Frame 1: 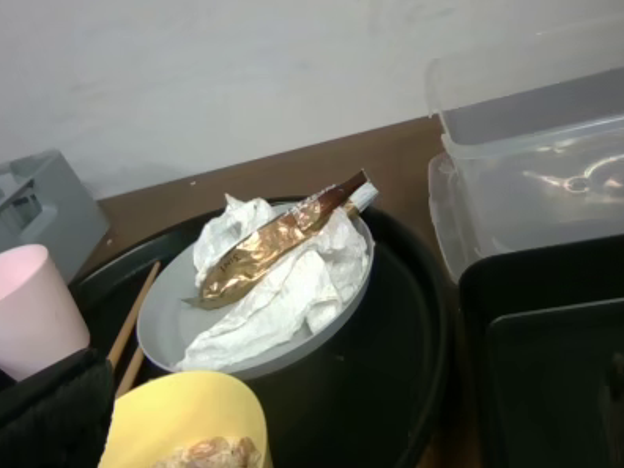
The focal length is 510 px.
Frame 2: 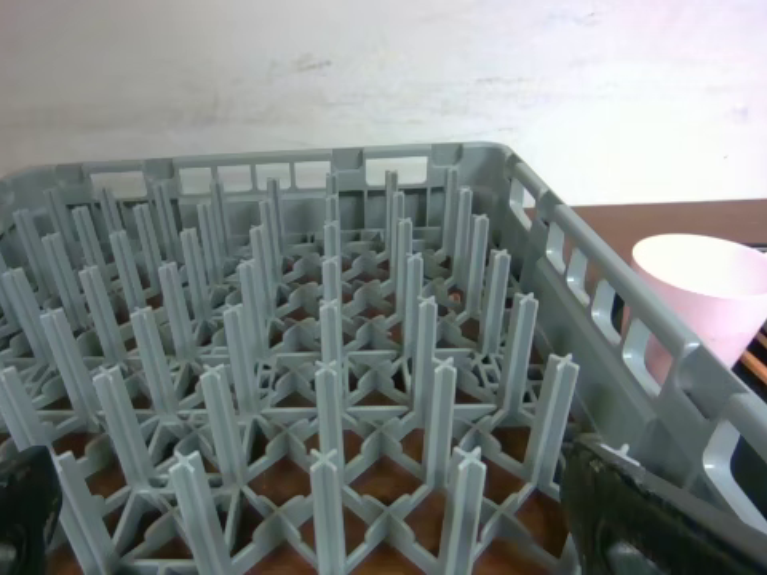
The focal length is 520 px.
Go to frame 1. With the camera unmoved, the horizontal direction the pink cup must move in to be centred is right.
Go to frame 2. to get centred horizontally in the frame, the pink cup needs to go left.
